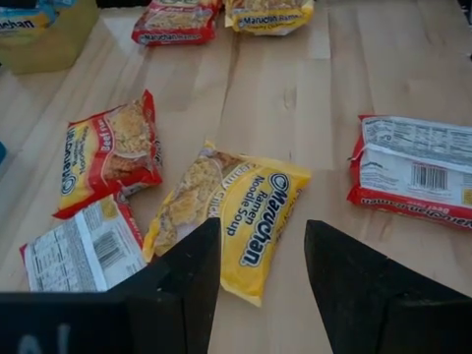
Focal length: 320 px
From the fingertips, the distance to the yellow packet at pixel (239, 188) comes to eighteen centimetres.
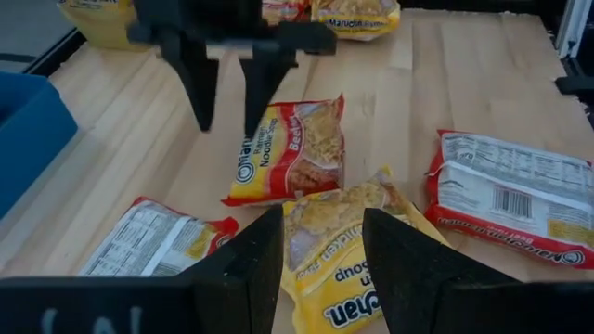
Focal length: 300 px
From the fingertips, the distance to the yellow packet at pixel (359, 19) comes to forty centimetres.
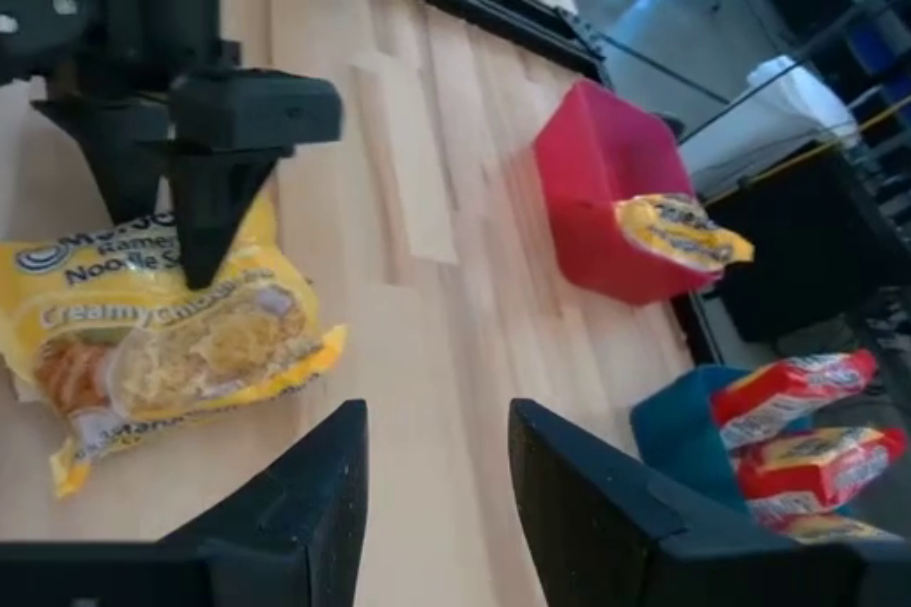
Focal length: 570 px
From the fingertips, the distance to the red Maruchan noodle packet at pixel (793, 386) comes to thirty-three centimetres.
